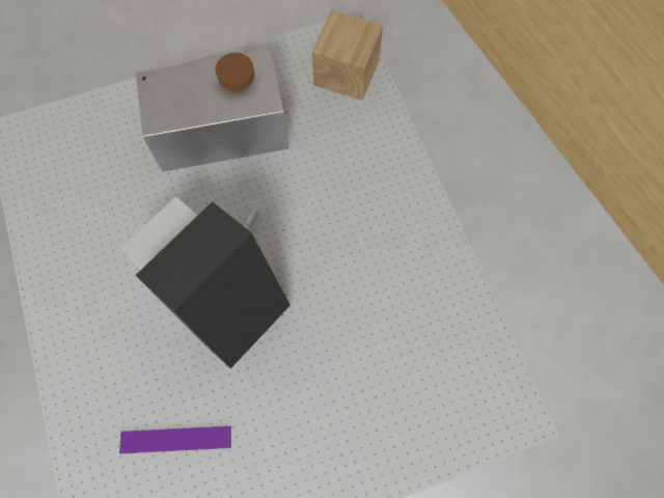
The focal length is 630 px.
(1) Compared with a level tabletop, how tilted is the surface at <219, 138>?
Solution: 90°
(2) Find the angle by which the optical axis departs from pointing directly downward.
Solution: 20°
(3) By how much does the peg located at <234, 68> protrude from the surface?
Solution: 0.011 metres
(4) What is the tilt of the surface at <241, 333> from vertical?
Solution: 11°
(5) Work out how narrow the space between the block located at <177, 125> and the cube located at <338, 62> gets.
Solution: 0.041 metres
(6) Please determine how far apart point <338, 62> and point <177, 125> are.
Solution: 0.180 metres
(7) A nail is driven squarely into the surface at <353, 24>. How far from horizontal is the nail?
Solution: 90°
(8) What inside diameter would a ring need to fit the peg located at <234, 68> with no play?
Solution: 0.038 metres
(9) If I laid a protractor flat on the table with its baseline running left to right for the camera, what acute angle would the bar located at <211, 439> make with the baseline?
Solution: 3°
